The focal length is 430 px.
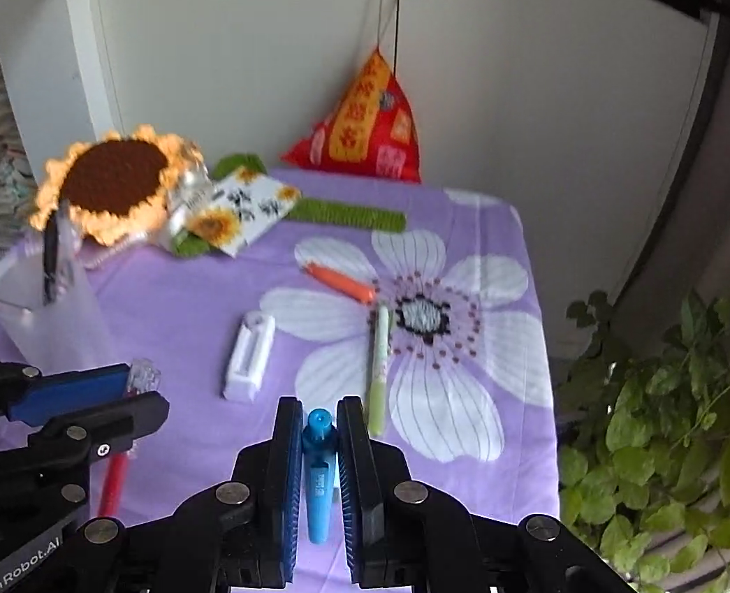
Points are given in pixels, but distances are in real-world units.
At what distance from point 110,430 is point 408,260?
32.1cm

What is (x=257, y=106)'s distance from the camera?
0.664 m

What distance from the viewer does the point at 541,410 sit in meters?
0.298

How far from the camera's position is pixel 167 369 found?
11.83 inches

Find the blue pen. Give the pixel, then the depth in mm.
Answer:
(320, 478), 120 mm

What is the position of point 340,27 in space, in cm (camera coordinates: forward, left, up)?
(56.0, 2.7, 40.6)

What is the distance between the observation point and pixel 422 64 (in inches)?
23.20

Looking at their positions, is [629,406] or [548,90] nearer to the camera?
[629,406]

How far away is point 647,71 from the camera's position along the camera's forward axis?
517mm

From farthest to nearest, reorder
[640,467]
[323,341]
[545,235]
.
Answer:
[545,235]
[640,467]
[323,341]

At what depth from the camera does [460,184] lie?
0.724 meters

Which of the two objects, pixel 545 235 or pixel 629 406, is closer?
pixel 629 406

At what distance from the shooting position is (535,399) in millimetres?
305

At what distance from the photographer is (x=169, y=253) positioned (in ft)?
1.293

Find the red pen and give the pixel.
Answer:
(116, 482)

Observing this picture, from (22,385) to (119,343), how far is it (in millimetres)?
211

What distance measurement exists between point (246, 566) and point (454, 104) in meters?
0.684

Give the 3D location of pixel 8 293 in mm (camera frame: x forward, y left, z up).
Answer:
(227, 250, 3)

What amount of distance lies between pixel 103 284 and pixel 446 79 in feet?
1.825
